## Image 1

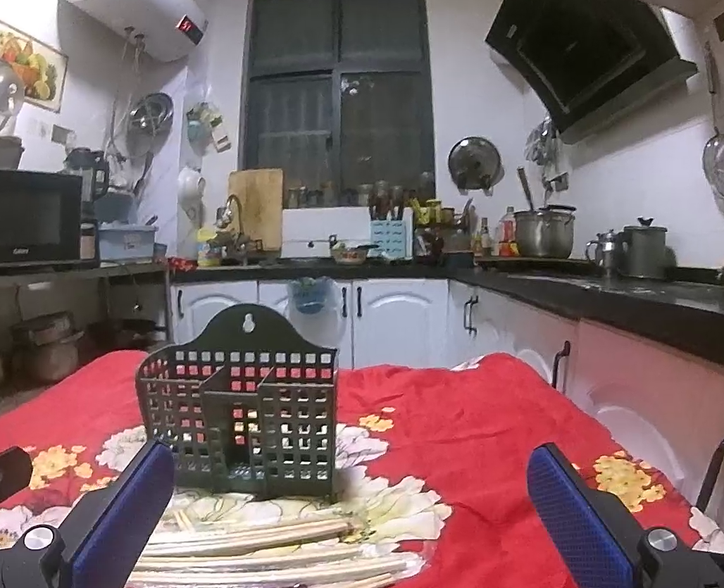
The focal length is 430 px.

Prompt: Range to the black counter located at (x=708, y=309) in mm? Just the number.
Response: 274

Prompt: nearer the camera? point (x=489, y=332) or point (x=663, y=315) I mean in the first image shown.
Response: point (x=663, y=315)

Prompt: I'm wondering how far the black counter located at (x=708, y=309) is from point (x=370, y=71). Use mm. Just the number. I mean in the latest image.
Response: 2592

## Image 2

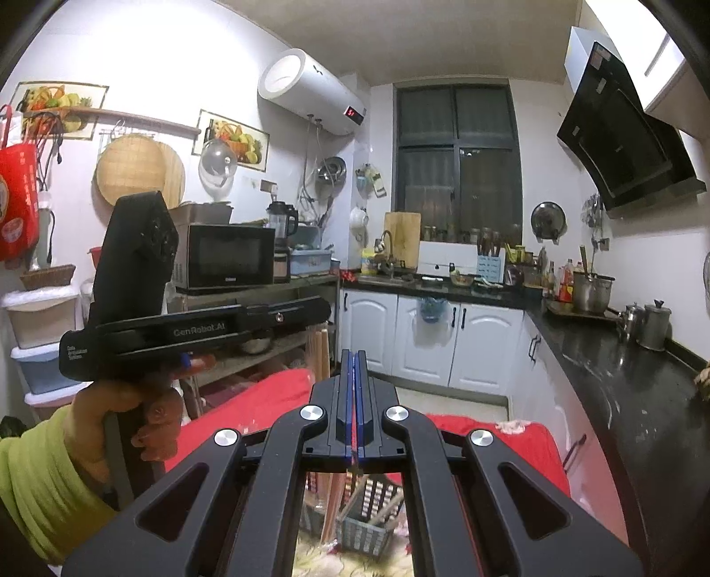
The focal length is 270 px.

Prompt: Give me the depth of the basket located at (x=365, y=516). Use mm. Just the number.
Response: 313

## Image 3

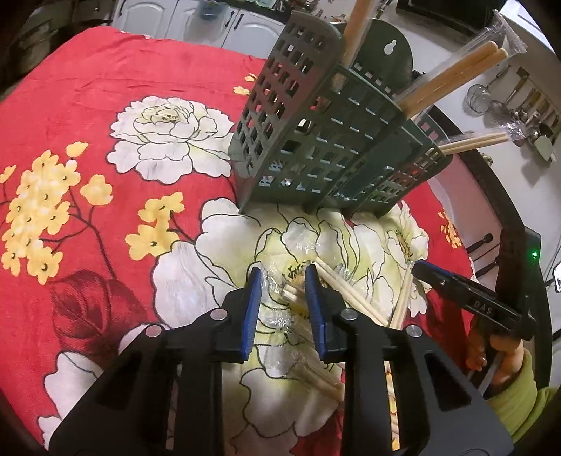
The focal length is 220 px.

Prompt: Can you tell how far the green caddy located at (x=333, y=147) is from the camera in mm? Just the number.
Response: 119

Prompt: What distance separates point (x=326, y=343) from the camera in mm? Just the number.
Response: 63

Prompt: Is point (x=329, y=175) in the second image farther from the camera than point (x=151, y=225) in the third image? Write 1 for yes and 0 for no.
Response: 1

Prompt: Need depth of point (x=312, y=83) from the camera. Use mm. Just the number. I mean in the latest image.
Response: 80

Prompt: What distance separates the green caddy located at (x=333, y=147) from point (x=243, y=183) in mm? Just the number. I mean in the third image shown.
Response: 61

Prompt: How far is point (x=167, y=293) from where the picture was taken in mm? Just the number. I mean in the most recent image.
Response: 88

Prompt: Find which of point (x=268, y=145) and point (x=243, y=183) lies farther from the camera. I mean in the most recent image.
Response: point (x=243, y=183)

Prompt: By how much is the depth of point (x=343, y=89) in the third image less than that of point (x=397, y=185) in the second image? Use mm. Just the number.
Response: 2272

